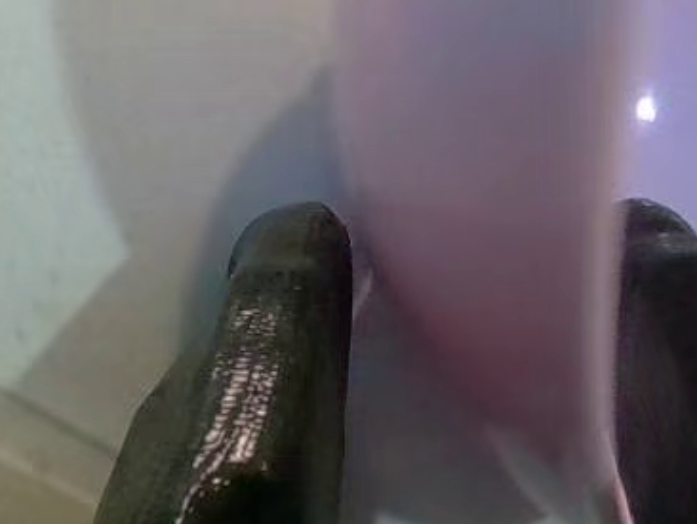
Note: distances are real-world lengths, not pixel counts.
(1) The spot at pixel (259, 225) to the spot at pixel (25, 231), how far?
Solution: 2.6 centimeters
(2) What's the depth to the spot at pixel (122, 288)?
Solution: 9.2 centimeters
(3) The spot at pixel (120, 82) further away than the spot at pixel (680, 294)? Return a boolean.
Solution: True
